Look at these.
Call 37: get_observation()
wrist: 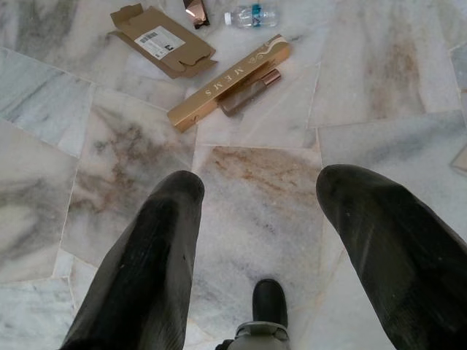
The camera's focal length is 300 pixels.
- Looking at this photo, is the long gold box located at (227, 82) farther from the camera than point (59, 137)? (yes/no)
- No
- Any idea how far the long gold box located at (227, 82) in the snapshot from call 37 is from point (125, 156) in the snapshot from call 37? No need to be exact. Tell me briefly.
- Looks like 342mm.
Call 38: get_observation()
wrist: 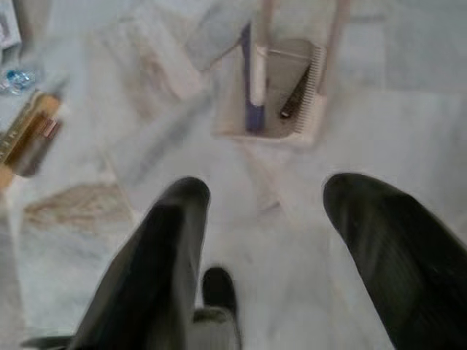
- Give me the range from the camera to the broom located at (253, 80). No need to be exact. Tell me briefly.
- Estimated at 618mm.
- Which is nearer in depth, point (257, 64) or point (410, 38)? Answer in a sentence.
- Point (257, 64) is the nearer one.
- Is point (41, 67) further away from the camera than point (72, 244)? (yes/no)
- Yes
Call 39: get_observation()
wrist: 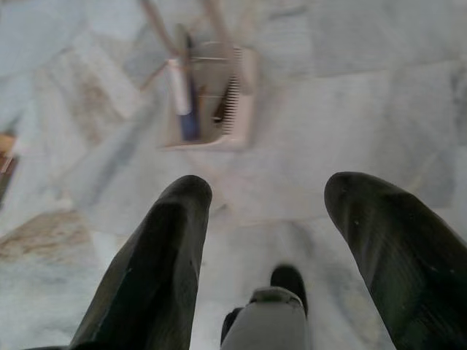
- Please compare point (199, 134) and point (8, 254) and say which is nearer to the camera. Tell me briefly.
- Closer: point (199, 134)
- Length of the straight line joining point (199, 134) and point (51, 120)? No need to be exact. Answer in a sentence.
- It comes to 504mm.
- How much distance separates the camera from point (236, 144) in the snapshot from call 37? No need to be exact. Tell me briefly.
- 757mm or so.
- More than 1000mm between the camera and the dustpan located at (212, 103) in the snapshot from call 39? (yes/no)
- No
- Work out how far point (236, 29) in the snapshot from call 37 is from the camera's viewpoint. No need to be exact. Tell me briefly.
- 825mm from the camera.
